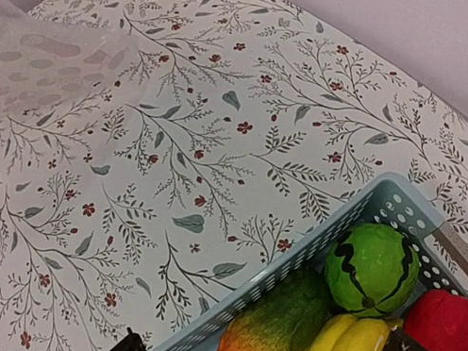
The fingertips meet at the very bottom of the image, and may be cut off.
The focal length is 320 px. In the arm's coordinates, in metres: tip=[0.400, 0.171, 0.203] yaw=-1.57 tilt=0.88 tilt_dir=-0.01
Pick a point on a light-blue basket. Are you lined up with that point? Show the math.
Light-blue basket: pixel (268, 273)
Going straight down, the gripper lands at: (263, 336)
Error right in the image ≈ 0.004 m
Error up in the image ≈ 0.044 m
Image right, in the arm's axes = (cos(yaw), sin(yaw)) = (cos(-1.57), sin(-1.57)) = (0.001, -1.000)
Image up, in the arm's axes = (-sin(yaw), cos(yaw)) = (1.000, 0.001)
Move = error right × image right + error up × image up = 0.004 × (0.001, -1.000) + 0.044 × (1.000, 0.001) = (0.044, -0.004) m
New position = tip + move = (0.400, 0.171) + (0.044, -0.004) = (0.444, 0.167) m
Distance to move = √(0.044² + (-0.004)²) = 0.044 m
Lined up (within 0.02 m)? 0.044 ≥ 0.02, so no
